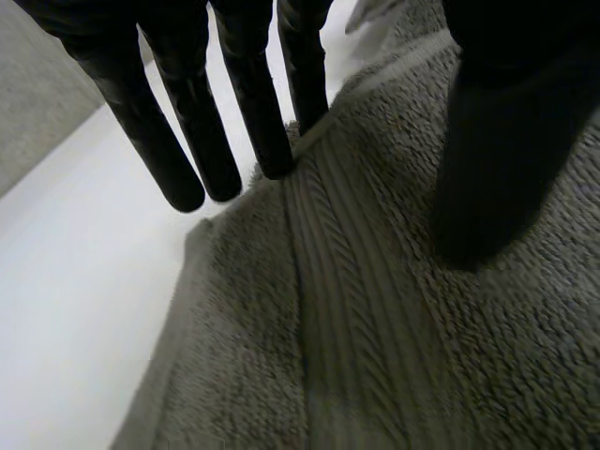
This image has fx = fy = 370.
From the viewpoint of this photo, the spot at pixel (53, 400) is 20 cm away.
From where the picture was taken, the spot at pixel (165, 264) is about 22 cm away.
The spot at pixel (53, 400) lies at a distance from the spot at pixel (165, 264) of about 9 cm.
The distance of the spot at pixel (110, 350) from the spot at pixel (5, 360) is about 11 cm.
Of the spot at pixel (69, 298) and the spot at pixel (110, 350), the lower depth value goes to the spot at pixel (110, 350).
